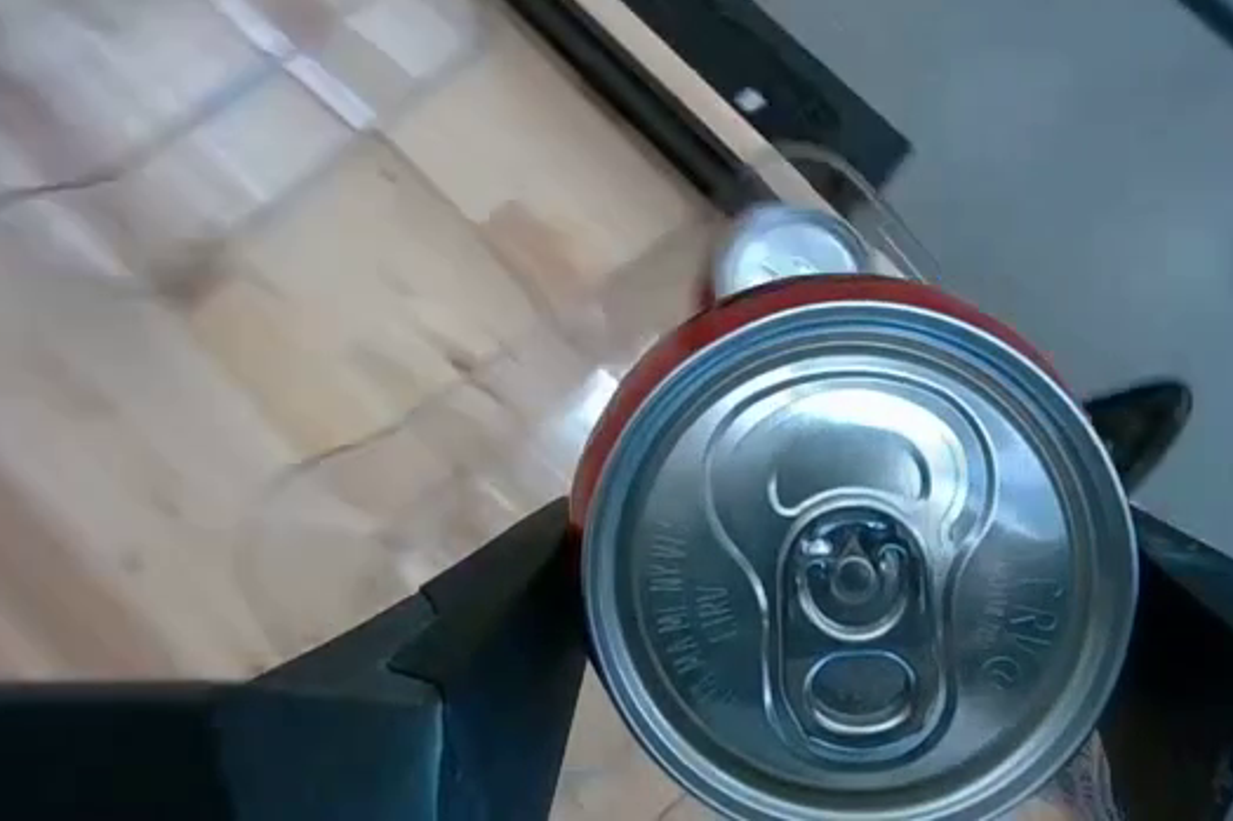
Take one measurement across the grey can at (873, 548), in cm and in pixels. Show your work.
True span ≈ 5.1 cm
Opposite edges: (584, 548), (1132, 548)
Span in pixels = 1132 - 584 = 548 px
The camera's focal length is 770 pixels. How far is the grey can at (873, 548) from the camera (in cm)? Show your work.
Distance = focal length × true span / span in pixels = 770 × 5.1 / 548 = 7.2 cm
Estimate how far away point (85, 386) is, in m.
0.343
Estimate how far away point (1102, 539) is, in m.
0.071
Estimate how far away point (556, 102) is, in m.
0.391
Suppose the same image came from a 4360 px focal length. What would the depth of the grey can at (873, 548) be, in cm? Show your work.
Distance = focal length × true span / span in pixels = 4360 × 5.1 / 548 = 40.6 cm
